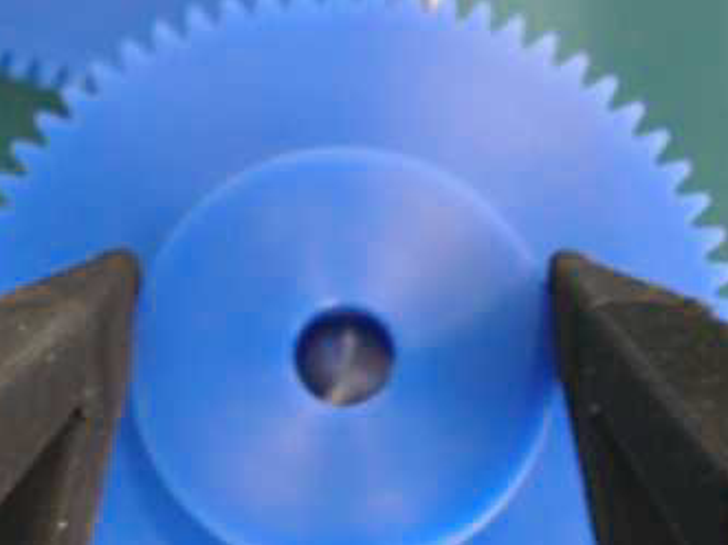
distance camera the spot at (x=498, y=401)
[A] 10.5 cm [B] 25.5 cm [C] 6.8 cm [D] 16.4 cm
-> D
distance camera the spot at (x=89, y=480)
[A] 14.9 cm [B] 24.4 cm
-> A
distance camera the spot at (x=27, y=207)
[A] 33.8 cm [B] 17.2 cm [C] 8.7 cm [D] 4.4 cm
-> B
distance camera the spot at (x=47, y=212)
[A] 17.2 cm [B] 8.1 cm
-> A
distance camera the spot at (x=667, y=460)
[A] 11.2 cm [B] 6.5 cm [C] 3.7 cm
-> A
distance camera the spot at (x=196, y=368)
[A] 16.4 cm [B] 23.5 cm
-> A
